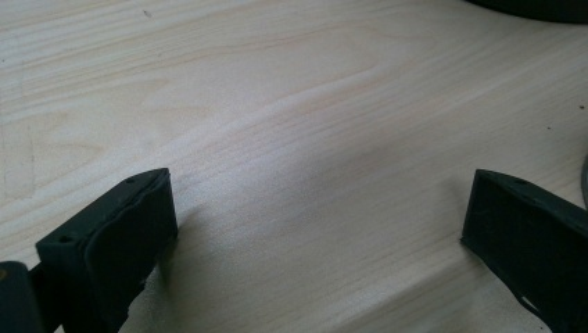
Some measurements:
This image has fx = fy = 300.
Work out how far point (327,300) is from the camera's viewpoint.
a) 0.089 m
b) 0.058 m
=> a
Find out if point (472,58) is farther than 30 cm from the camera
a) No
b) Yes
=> a
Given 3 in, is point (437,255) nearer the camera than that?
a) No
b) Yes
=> a
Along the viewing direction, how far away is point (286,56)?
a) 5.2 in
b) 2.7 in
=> a
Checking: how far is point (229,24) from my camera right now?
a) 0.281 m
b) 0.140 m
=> b
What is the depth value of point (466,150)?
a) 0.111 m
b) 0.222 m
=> a
